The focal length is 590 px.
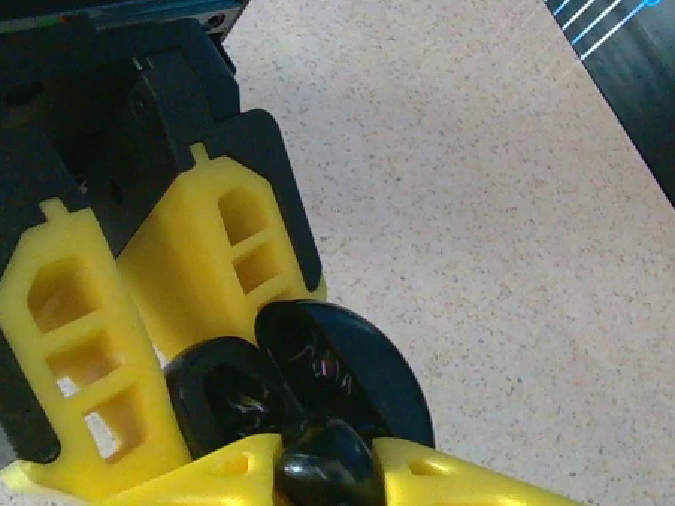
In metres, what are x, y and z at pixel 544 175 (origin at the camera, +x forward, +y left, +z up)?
(0.504, -0.177, 0.067)

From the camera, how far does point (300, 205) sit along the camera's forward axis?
12.2cm

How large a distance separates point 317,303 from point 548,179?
0.446 meters

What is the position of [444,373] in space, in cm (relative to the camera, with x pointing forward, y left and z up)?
(39.9, -7.2, -8.2)

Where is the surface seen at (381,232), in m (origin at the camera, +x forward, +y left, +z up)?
(0.423, -0.032, 0.015)

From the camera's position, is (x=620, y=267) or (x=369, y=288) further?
(x=620, y=267)

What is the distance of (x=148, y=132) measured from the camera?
0.343ft

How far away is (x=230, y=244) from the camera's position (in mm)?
119

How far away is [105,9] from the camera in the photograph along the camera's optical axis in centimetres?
10.1

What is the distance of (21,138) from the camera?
0.088 metres

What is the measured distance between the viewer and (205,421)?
99mm

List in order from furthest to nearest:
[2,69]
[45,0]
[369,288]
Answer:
[369,288] → [2,69] → [45,0]

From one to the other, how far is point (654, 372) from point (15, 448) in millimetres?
490

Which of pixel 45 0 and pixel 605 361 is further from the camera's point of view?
pixel 605 361

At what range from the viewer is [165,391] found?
0.324 ft

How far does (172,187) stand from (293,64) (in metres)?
0.371

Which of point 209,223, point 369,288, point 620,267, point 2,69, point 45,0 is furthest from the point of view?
point 620,267

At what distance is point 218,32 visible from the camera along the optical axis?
0.443ft

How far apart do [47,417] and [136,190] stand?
0.153 ft

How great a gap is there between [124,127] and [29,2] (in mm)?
47

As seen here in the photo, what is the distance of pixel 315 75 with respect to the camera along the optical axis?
1.496 feet

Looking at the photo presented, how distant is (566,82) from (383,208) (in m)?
0.264

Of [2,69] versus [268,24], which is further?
[268,24]
